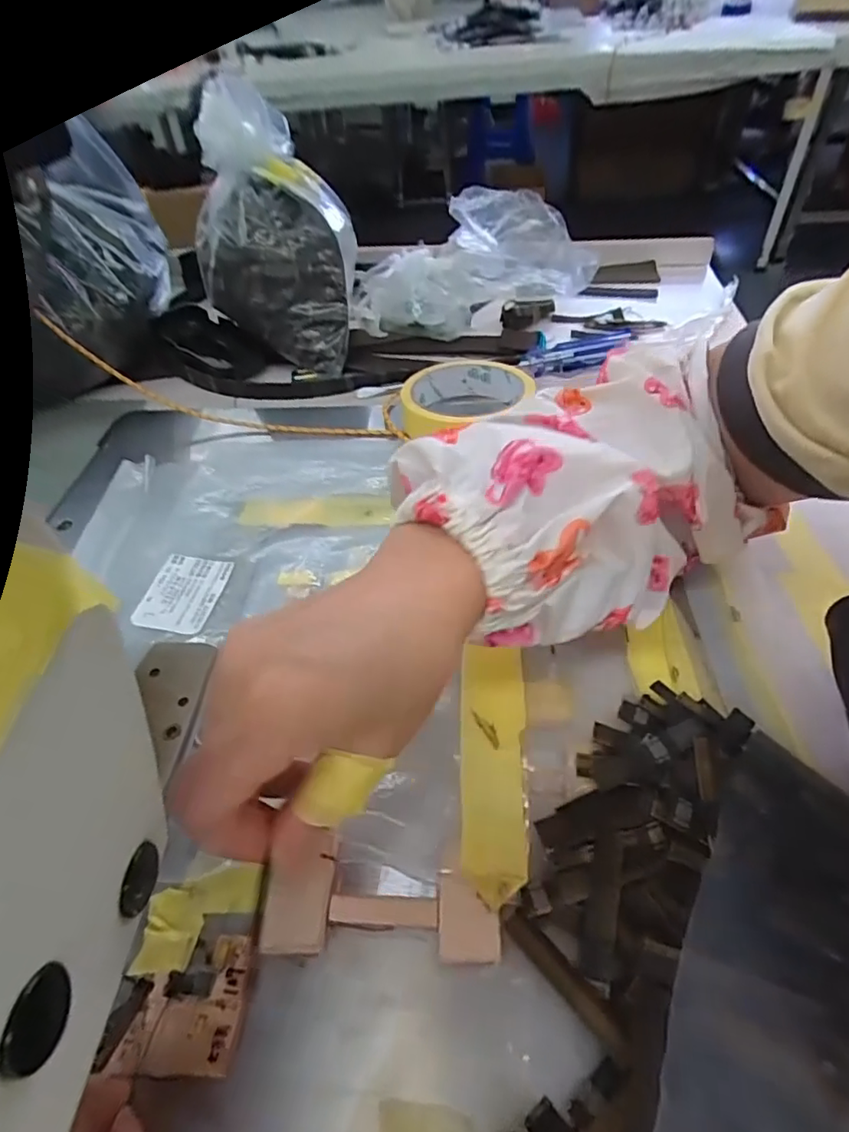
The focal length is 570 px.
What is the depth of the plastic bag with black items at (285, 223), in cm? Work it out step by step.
Endpoints: (217, 74), (338, 375)
Real size ≈ 26.2 cm
Size in pixels = sqrt((338 - 217)^2 + (375 - 74)^2) = 324 px
Distance from the camera = focal length * real size / size in pixels = 570 * 26.2 / 324 = 46.1 cm
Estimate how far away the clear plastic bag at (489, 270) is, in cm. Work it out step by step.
Endpoints: (352, 324), (581, 245)
Real size ≈ 21.9 cm
Size in pixels = sqrt((581 - 352)^2 + (324 - 245)^2) = 242 px
Distance from the camera = focal length * real size / size in pixels = 570 * 21.9 / 242 = 51.6 cm
